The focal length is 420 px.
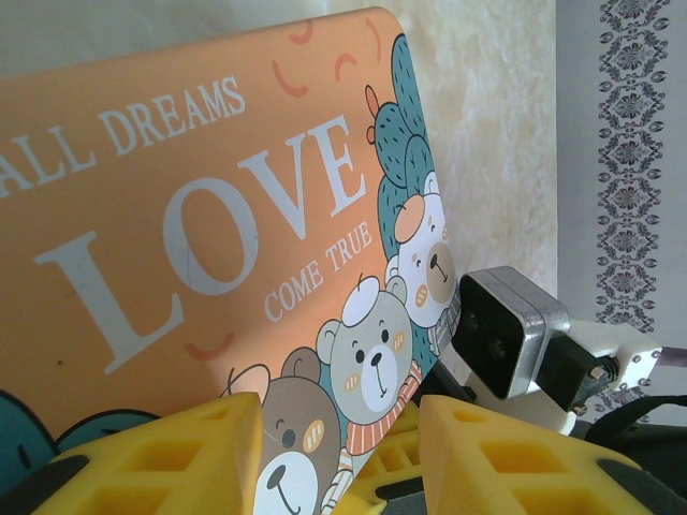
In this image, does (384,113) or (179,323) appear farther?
(384,113)

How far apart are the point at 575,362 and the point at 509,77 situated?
34.6 cm

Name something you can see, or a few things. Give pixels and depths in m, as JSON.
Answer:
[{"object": "white bracket", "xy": [623, 354], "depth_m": 0.154}]

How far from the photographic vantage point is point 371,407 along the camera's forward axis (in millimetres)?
139

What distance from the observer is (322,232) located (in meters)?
0.118

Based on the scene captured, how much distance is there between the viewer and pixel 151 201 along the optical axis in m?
0.081

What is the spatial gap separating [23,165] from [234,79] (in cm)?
4.7

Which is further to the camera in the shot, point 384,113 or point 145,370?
point 384,113

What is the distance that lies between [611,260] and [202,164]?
2.150ft

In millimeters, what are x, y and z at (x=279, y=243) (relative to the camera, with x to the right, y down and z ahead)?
(-14, -5, 106)

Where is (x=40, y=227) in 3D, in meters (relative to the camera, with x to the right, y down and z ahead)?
(-0.048, -0.005, 0.068)

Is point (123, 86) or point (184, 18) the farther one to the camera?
point (184, 18)

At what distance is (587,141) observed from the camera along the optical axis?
57.7 cm

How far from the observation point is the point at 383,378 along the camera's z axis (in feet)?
0.469

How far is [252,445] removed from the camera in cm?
8.5

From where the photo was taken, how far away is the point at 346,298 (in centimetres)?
12.7

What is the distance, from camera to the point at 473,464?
6.3 cm

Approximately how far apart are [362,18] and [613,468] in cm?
12.6
